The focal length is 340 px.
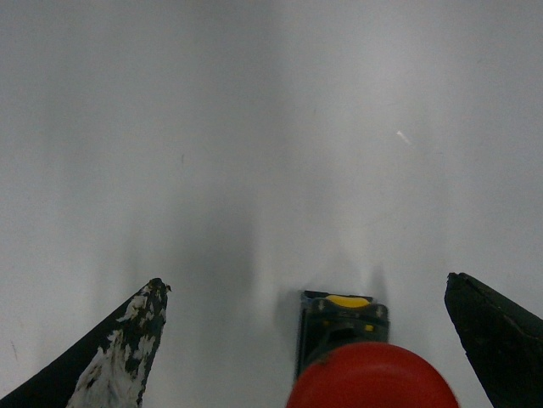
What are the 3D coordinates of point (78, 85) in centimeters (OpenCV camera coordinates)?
(-8.5, -5.3, 14.5)

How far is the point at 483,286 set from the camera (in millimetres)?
85

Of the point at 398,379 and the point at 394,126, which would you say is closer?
the point at 398,379

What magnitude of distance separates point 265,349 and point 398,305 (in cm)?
5.5

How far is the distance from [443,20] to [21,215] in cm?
19.4

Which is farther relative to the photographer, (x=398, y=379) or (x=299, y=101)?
(x=299, y=101)

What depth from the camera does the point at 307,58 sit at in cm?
14.3

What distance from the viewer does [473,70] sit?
14.1 centimetres

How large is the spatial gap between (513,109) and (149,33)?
6.15 inches

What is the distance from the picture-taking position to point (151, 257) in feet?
0.456

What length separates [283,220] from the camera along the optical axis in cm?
13.7

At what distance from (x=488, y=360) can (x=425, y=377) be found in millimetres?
25

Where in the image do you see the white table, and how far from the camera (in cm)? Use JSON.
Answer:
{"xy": [254, 128], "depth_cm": 14.1}

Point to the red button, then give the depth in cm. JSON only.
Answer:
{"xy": [372, 380], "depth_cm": 6.5}

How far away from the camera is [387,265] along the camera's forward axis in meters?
0.134

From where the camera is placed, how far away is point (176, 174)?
0.141m

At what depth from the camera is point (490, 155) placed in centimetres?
13.8

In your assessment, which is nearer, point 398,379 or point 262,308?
point 398,379

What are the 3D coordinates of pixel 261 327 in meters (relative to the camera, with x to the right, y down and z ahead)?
(-0.006, 0.046, 0.134)
